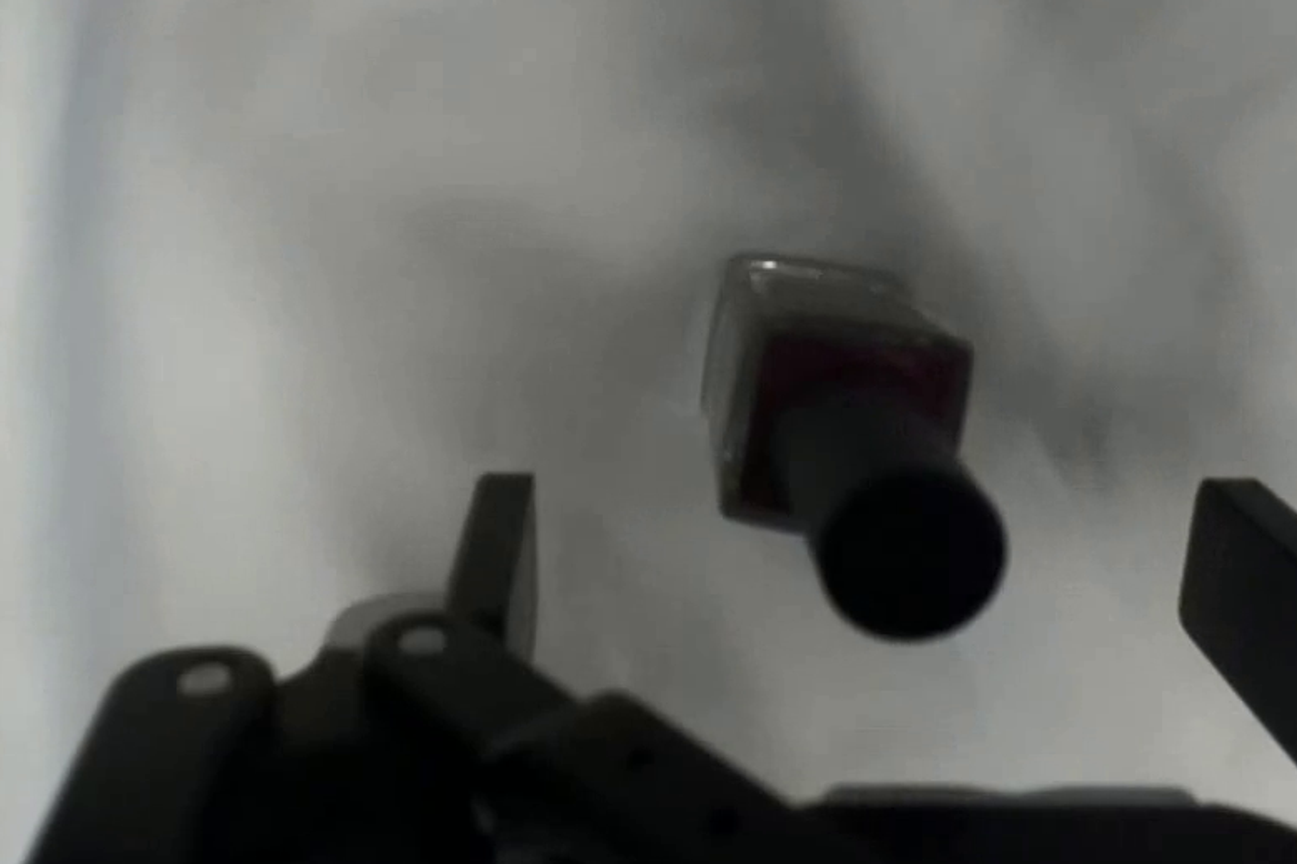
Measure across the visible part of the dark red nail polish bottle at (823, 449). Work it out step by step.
True size ≈ 2.9 cm
Opposite edges: (714, 469), (962, 425)
Size in the image = sqrt((962 - 714)^2 + (469 - 425)^2) = 252 px
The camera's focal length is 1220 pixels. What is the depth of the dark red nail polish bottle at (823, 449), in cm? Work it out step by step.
Depth = focal length * true size / size in the image = 1220 * 2.9 / 252 = 14.0 cm
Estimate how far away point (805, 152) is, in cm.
17.7
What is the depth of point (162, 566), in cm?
19.1
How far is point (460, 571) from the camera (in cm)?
12.8
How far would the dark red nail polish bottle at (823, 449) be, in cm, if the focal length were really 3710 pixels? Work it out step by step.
Depth = focal length * true size / size in the image = 3710 * 2.9 / 252 = 42.7 cm
